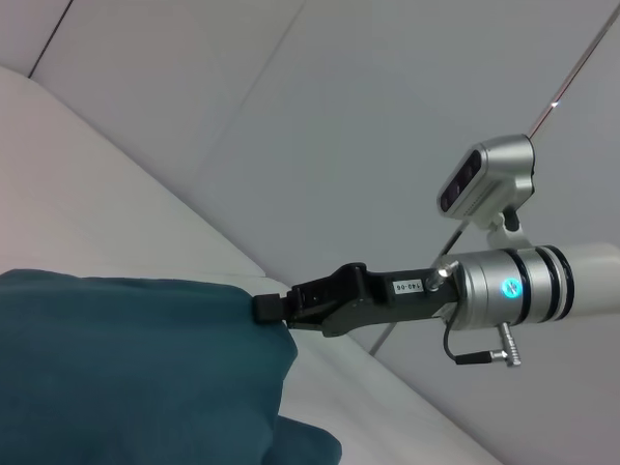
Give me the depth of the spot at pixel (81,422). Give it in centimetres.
Approx. 33.2 centimetres.
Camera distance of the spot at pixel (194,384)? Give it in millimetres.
Approx. 421 millimetres.
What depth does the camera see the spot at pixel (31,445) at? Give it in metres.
Approx. 0.299 metres.
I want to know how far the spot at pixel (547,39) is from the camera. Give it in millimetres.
Approx. 811 millimetres.
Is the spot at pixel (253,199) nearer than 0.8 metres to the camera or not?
No.
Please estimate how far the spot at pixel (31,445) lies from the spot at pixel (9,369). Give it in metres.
Approx. 0.053 metres.
